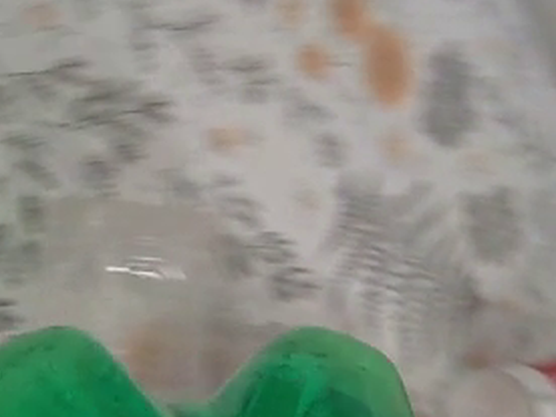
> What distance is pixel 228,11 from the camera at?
347mm
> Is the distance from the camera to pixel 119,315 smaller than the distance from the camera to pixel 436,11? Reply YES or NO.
YES
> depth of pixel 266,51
364mm
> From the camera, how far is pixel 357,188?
413mm
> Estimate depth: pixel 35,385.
64mm
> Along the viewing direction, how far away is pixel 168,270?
326mm
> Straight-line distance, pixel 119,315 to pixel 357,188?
155mm
